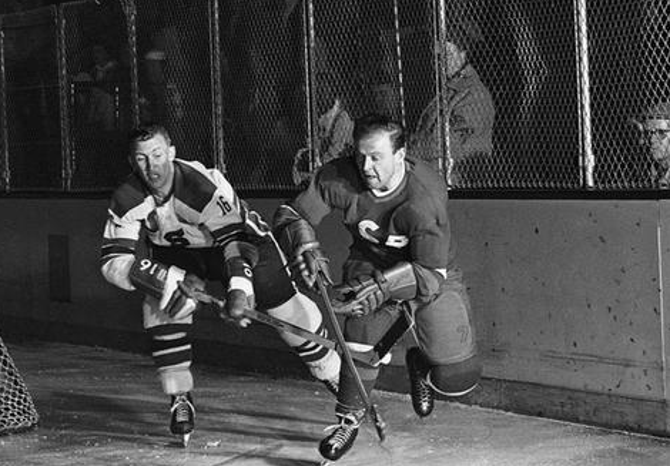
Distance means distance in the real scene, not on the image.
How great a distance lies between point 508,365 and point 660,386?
1.11m

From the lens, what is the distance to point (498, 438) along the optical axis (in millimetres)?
7841

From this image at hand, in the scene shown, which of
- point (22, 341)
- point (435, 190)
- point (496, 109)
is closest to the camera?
point (435, 190)

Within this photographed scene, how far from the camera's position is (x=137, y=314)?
38.7 ft

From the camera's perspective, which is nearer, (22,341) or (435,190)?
(435,190)

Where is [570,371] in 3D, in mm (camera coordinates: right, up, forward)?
(1189, -697, 8154)

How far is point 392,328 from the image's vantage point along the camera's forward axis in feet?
24.9

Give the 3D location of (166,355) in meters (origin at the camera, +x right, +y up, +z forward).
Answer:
(-0.84, -0.61, 8.09)

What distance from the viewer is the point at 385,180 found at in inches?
283

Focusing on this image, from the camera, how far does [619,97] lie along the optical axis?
8.00 meters

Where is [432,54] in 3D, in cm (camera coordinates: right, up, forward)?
(54, 99, 897)

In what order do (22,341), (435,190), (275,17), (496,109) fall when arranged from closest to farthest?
(435,190) → (496,109) → (275,17) → (22,341)

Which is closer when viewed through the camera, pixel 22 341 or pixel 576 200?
pixel 576 200

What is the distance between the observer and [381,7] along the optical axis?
9375 millimetres

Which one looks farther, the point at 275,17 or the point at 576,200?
the point at 275,17

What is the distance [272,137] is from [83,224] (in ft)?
7.88

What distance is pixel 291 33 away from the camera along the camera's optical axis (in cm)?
1018

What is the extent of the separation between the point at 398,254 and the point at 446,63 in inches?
69.6

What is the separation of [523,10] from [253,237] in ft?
6.07

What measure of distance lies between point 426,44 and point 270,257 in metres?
1.54

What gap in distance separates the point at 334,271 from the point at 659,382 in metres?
2.73

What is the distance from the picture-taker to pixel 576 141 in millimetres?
8243

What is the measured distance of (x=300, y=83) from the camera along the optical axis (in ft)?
33.3
